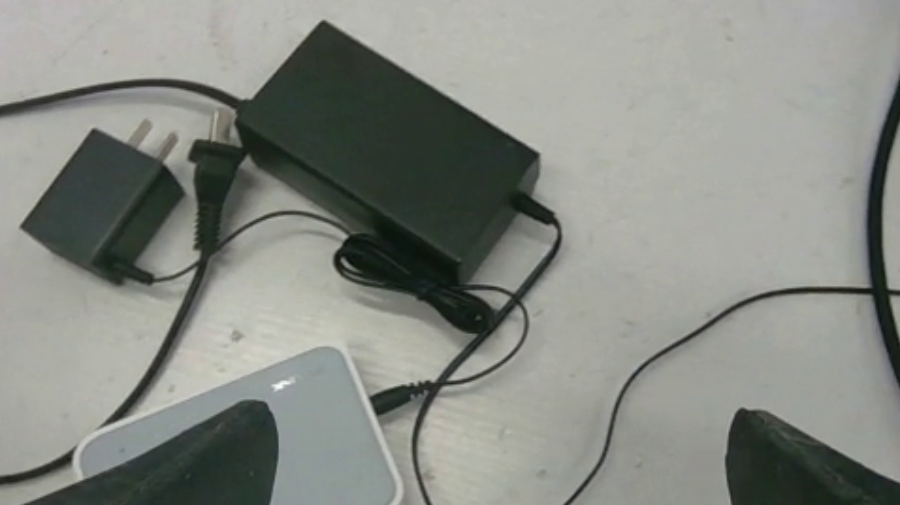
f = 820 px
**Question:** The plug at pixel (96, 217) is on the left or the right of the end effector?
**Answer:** I'm going with left.

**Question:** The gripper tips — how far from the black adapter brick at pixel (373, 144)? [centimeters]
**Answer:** The fingertips are 19.0 centimeters from the black adapter brick at pixel (373, 144).

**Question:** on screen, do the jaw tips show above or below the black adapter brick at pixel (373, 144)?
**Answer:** The jaw tips appear below the black adapter brick at pixel (373, 144) in the frame.

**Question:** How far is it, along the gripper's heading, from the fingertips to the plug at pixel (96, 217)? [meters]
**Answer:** The plug at pixel (96, 217) is 0.145 meters ahead.

